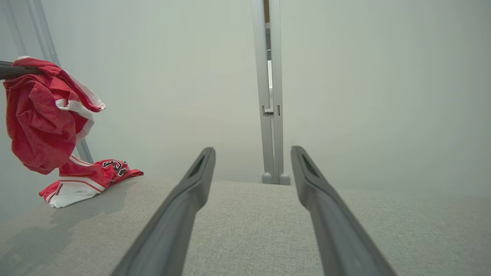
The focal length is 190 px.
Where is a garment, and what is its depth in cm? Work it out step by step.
Position in the image: (86, 177)
Opposite edges: (39, 194), (117, 160)
Span in the image = sqrt((117 - 39)**2 + (194 - 160)**2) = 85 px
Physical span ~ 22.1 cm
Distance = focal length * physical span / span in the image = 190 * 22.1 / 85 = 49.4 cm
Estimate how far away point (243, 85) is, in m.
0.66
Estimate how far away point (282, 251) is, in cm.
25.4
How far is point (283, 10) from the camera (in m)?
0.56
